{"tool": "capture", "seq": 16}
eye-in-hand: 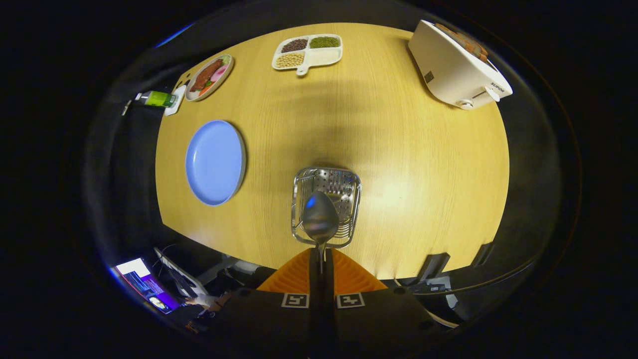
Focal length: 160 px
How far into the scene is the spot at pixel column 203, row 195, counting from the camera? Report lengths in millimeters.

around 327 millimetres

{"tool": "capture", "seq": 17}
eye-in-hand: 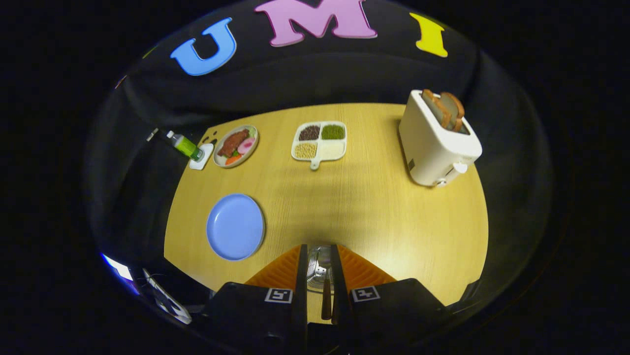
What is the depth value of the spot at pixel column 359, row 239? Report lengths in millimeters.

around 312 millimetres

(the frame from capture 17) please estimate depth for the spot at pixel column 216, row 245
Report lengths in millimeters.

around 364 millimetres

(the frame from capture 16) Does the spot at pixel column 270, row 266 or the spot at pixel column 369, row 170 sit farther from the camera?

the spot at pixel column 270, row 266

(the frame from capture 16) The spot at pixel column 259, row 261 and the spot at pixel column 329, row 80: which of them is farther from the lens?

the spot at pixel column 259, row 261

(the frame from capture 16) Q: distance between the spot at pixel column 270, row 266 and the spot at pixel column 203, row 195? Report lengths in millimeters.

around 255 millimetres

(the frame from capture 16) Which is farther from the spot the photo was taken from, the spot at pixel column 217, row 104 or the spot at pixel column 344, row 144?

the spot at pixel column 217, row 104

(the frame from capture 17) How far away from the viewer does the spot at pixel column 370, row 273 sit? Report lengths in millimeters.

around 88 millimetres

